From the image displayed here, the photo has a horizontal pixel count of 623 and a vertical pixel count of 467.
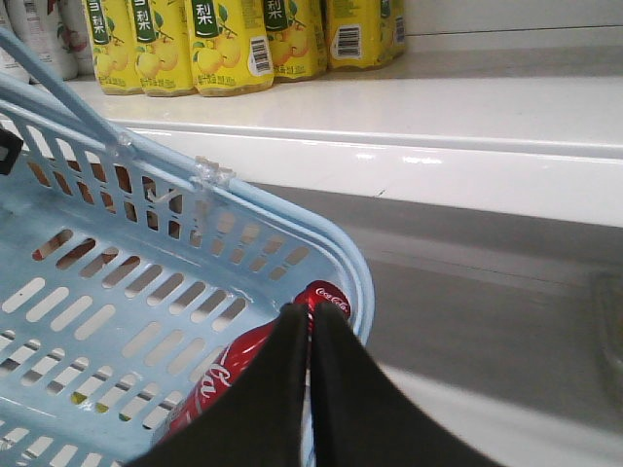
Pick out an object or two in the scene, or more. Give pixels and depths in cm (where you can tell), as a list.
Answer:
- basket (336,248): 21.7 cm
- coke (222,381)

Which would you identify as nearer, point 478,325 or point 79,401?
point 79,401

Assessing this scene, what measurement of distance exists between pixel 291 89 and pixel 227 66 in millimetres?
56

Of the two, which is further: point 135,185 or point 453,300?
point 453,300

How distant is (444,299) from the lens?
613 millimetres

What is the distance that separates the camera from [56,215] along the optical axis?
0.365 m

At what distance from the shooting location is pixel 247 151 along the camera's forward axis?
0.304 m

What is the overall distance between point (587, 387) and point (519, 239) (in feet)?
0.624

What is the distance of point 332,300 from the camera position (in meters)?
0.209

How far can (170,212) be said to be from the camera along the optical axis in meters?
0.285

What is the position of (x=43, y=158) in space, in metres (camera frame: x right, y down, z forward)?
(-0.169, -0.037, 0.304)

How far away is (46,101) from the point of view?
9.50 inches

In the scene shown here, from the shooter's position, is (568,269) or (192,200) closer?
(192,200)

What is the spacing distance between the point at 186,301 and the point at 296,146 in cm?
15.4

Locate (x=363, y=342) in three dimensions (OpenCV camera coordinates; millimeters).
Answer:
(21, 51, 194)

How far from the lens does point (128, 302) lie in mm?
364

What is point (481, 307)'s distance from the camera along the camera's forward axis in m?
0.588

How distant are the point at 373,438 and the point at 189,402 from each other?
0.252m
